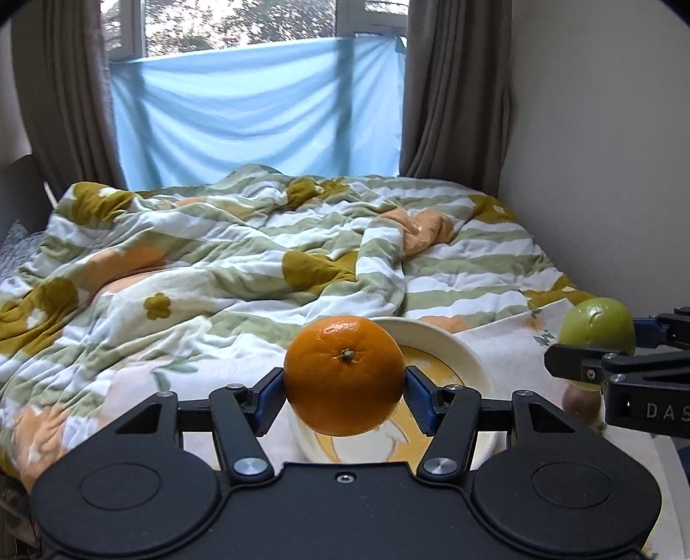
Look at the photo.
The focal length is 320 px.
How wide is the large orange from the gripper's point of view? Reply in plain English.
That'd be about 51mm.
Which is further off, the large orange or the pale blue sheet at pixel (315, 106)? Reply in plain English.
It's the pale blue sheet.
